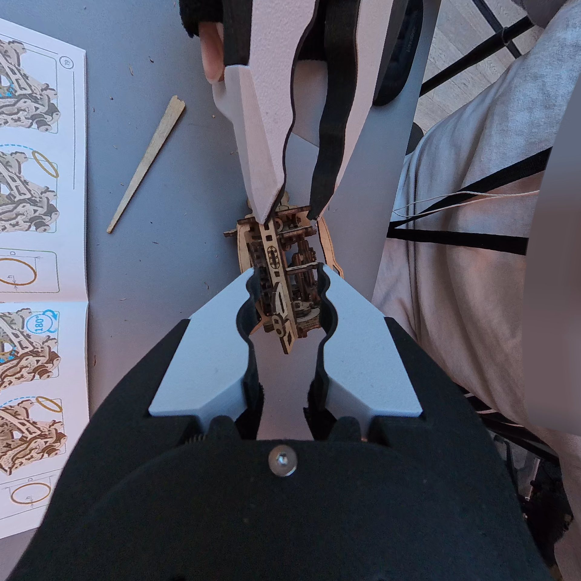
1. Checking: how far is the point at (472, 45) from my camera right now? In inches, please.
54.0 in.
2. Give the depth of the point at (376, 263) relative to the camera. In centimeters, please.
27.7 cm.
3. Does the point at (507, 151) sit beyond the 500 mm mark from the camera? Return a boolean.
False
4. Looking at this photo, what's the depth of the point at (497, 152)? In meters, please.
0.218 m.
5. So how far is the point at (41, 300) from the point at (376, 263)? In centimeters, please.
28.3 cm.
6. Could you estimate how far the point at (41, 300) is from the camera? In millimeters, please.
150 mm.
